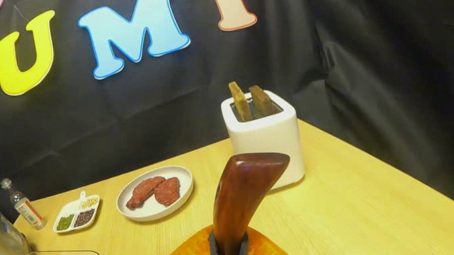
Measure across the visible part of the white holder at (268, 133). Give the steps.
Physical size ≈ 11.1 cm
Edge pixels: (233, 148), (298, 132)
Apparent size = √((298 − 233)² + (148 − 132)²) = 67 px
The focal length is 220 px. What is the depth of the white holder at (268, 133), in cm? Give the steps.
Distance from the camera = focal length × physical size ÷ apparent size = 220 × 11.1 ÷ 67 = 36.4 cm
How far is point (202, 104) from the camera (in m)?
0.759
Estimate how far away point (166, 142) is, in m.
0.752
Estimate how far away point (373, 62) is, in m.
0.648
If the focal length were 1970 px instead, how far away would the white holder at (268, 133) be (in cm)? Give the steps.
Distance from the camera = focal length × physical size ÷ apparent size = 1970 × 11.1 ÷ 67 = 326.4 cm
